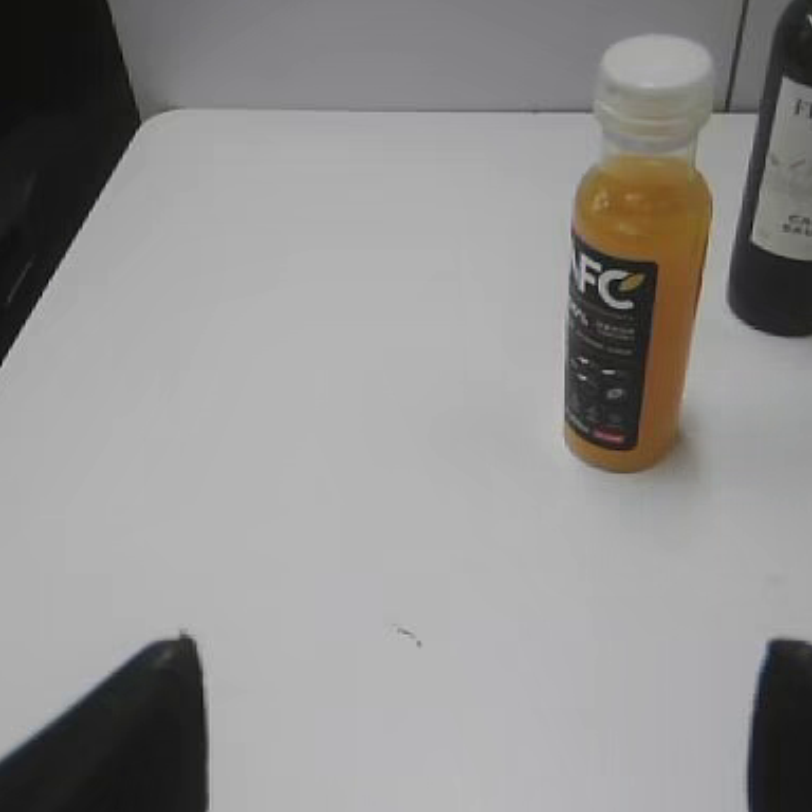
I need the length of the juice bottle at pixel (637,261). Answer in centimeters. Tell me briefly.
In real life, the juice bottle at pixel (637,261) is about 18.7 centimeters long.

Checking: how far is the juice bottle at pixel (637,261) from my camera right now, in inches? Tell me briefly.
In this image, the depth of the juice bottle at pixel (637,261) is roughly 15.1 inches.

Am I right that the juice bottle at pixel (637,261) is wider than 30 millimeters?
Yes.

